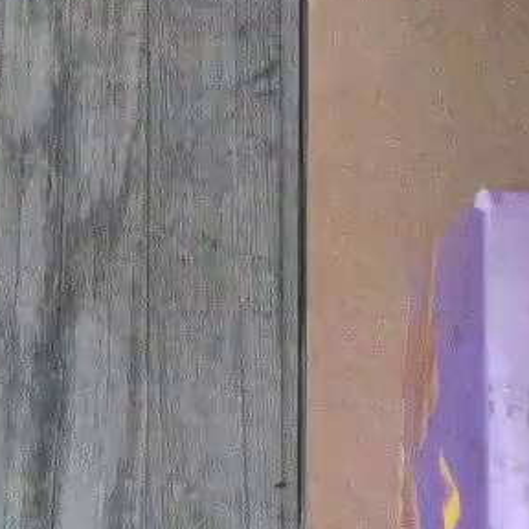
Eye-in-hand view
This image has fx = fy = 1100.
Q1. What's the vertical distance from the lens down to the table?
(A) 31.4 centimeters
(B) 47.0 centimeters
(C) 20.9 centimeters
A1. (A) 31.4 centimeters

